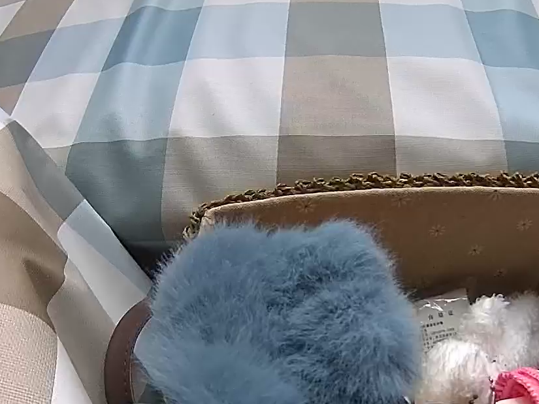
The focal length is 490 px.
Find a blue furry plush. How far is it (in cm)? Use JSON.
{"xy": [277, 346], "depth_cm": 11.7}
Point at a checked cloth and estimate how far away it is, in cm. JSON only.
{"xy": [59, 48], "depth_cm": 30.8}
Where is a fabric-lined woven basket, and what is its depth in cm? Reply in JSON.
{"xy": [499, 233], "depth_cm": 24.8}
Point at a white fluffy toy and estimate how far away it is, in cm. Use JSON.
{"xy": [506, 334], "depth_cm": 23.8}
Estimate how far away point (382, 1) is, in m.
0.303
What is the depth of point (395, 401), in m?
0.112
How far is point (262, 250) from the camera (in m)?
0.132
